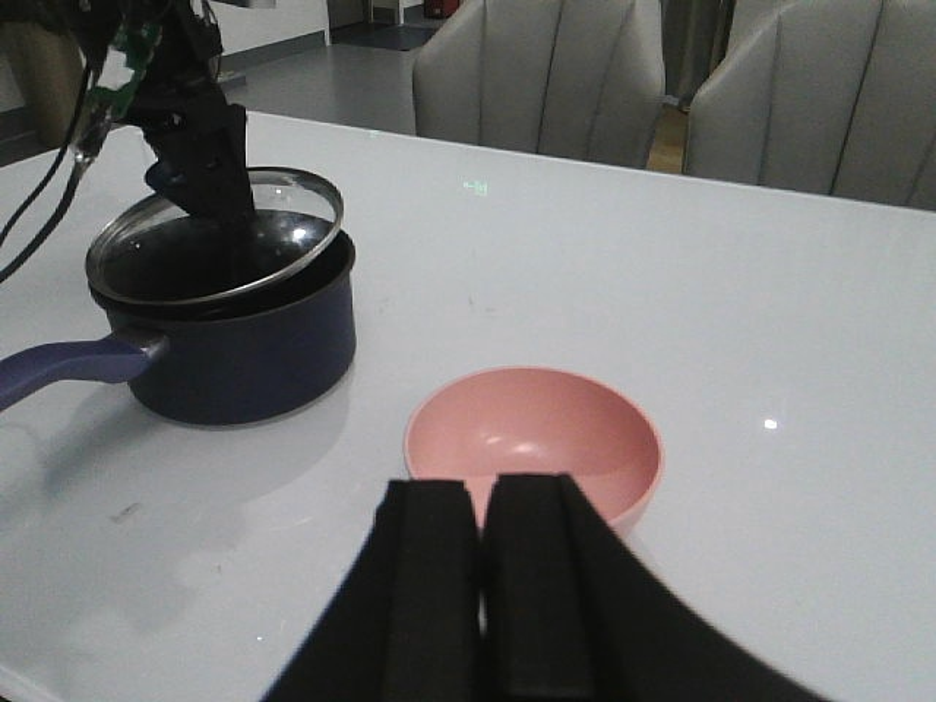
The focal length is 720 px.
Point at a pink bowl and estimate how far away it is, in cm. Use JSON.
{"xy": [502, 420], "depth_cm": 43.8}
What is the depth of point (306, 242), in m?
0.49
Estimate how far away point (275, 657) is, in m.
0.34
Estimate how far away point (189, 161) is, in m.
0.43
